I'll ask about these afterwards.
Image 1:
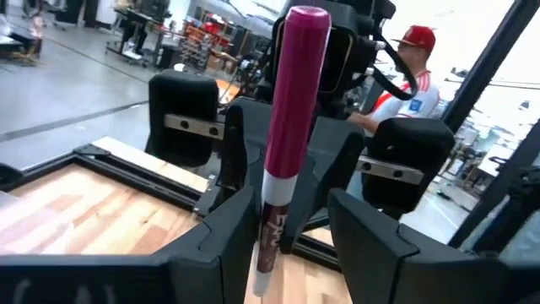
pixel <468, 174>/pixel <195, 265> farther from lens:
pixel <468, 174>
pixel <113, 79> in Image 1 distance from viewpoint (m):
4.30
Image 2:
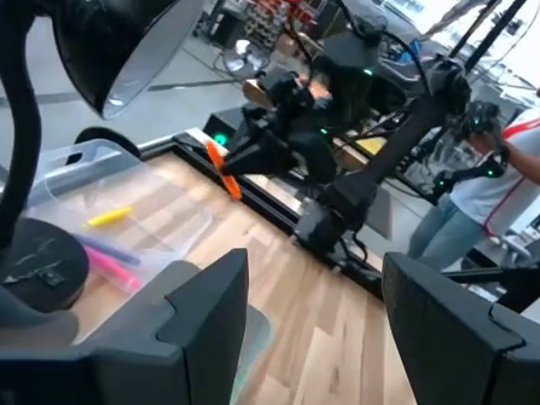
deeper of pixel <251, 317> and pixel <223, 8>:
pixel <223, 8>
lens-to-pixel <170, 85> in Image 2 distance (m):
3.90
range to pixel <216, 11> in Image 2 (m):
5.74
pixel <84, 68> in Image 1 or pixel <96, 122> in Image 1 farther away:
pixel <84, 68> in Image 1
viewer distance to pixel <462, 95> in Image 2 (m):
0.66
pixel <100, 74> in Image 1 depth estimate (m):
4.23
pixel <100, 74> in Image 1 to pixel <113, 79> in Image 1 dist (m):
0.19
